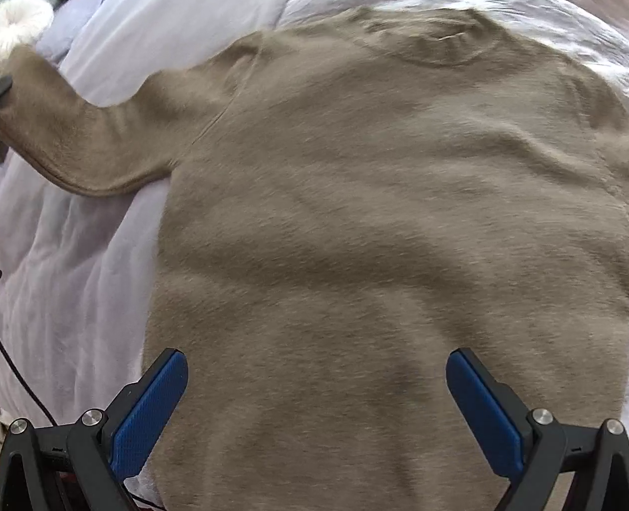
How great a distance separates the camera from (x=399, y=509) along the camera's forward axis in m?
0.152

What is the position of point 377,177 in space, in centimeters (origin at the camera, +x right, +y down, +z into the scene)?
(4.4, -5.6, 21.0)

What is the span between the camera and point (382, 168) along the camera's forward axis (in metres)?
0.211

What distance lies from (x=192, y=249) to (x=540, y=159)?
28.9cm

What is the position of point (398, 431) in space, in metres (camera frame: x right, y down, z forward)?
(0.055, 0.116, 0.172)

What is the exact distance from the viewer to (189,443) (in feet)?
0.627

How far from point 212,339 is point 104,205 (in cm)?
19.0

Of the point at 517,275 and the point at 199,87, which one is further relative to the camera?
the point at 199,87

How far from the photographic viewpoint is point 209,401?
19.7cm

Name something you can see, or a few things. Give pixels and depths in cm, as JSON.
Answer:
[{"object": "lilac bed cover", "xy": [74, 273], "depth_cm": 25.1}]

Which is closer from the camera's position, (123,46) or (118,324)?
(118,324)

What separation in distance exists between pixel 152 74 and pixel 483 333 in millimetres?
414

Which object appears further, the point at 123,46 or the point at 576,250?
the point at 123,46

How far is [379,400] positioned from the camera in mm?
177

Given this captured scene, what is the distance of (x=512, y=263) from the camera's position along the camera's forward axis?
182mm

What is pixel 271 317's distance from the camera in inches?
7.98

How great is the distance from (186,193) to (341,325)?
6.25 inches

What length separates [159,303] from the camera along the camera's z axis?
0.219 meters
